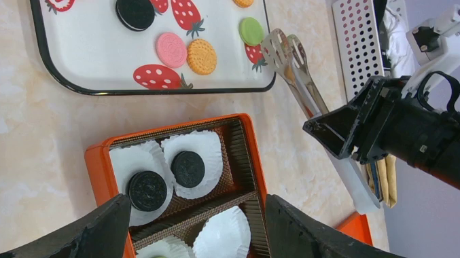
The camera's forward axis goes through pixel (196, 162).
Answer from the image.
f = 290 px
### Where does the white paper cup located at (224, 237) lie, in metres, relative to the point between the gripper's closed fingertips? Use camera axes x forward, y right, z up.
(0.253, 0.038, -0.082)

